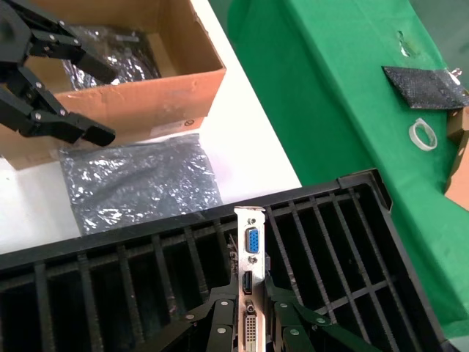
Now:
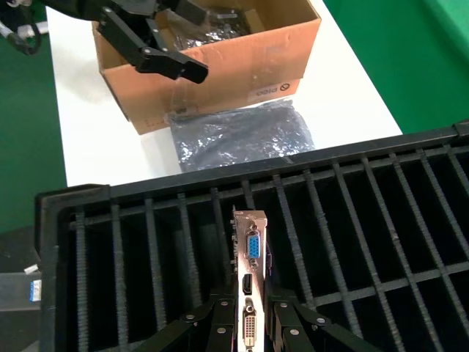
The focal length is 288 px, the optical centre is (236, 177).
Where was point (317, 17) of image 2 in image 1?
[222, 66]
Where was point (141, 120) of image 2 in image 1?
[19, 157]
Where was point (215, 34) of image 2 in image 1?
[114, 57]
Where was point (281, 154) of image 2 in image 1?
[187, 193]
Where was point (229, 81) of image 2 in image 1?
[131, 118]
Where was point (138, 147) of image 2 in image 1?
[14, 187]
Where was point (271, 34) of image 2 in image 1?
[178, 80]
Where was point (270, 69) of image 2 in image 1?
[175, 108]
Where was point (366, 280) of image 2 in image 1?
hidden
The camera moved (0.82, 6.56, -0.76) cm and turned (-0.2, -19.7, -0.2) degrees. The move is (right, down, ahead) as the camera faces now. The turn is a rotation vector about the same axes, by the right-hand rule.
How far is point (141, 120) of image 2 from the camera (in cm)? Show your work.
In image 1: (19, 157)
Lens distortion: small
Without the rotation = (19, 157) rotated by (0.2, 19.7, 0.2) degrees = (146, 159)
Parallax in y = 159 - 120 = 39 px
Pixels from centre = 159 - 177 = -18 px
Depth = (focal length * move down - pixels from centre * move ahead) / parallax = (288 * 6.56 - (-18) * (-0.76)) / 39 = (1889.28 - 13.68) / 39 = 1875.6 / 39 = 48.1 cm
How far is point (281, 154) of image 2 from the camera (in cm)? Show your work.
In image 1: (187, 193)
Lens distortion: small
Without the rotation = (187, 193) rotated by (0.2, 19.7, 0.2) degrees = (287, 192)
Parallax in y = 192 - 154 = 38 px
Pixels from centre = 192 - 177 = 15 px
Depth = (focal length * move down - pixels from centre * move ahead) / parallax = (288 * 6.56 - 15 * (-0.76)) / 38 = (1889.28 - (-11.4)) / 38 = 1900.68 / 38 = 50.0 cm
